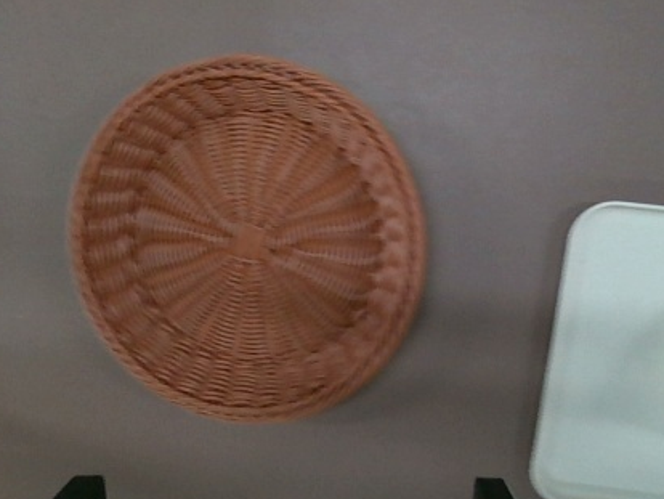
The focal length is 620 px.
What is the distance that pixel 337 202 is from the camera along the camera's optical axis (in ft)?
1.710

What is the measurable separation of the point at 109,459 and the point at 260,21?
16.87 inches

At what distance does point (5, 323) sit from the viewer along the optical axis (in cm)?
59.5

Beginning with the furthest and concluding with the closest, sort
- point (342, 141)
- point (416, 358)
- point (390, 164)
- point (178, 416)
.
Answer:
point (178, 416), point (416, 358), point (342, 141), point (390, 164)

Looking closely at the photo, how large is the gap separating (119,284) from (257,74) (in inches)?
8.53

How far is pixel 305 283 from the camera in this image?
0.534m

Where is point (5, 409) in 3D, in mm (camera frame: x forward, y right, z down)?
(606, -321, 158)

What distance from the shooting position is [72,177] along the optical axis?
0.568 metres

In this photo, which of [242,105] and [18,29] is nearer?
[242,105]

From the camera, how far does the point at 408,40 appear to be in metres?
0.512

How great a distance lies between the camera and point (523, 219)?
514mm

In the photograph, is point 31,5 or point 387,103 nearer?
point 387,103

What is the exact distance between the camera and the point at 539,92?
19.75 inches

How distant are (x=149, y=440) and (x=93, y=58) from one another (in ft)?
1.152

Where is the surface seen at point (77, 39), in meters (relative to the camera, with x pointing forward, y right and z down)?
(0.553, -0.220, -0.182)

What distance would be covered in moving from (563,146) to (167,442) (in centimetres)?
44.2

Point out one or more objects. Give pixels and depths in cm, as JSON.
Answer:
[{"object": "basket", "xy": [244, 235], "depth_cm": 53.6}]

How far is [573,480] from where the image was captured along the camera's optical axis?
529 mm
